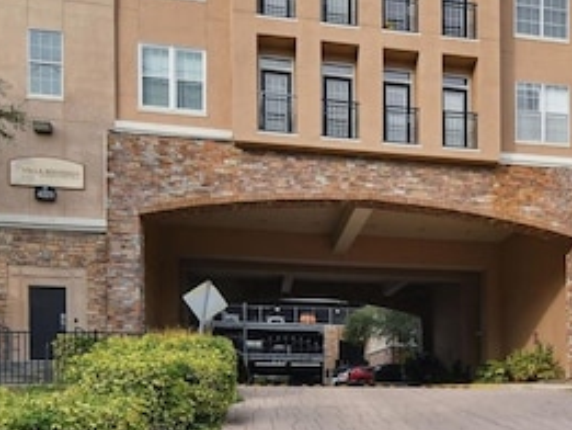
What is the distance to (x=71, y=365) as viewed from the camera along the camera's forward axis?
10589 mm

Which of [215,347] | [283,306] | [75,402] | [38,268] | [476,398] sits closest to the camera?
[75,402]

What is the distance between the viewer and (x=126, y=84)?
63.0 ft

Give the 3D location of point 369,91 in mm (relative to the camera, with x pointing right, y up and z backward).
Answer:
(2163, 3126, -19328)

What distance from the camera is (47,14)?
19102mm

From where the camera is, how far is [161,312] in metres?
23.1

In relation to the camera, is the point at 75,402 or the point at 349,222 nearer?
the point at 75,402

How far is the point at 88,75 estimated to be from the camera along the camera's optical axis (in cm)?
1895

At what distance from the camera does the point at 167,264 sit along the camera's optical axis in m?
23.7

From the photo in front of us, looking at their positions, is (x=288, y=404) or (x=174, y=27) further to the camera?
(x=174, y=27)

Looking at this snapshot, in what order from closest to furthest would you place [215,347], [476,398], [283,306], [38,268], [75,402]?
1. [75,402]
2. [215,347]
3. [476,398]
4. [38,268]
5. [283,306]

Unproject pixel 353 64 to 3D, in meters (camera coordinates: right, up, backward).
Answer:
(1.83, 3.90, -19.96)

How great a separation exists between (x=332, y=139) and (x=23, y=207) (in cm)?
739

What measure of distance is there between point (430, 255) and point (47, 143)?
12276 mm

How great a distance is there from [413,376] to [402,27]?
1651cm

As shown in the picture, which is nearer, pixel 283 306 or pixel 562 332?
pixel 562 332

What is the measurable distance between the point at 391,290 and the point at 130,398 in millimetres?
27804

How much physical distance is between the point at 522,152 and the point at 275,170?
6.87 m

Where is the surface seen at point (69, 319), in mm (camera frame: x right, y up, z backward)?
(-4937, -2448, -18240)

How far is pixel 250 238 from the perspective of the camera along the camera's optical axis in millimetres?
23814

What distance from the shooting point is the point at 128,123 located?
1896cm

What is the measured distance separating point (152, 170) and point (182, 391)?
397 inches

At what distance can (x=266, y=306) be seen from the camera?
4309 cm
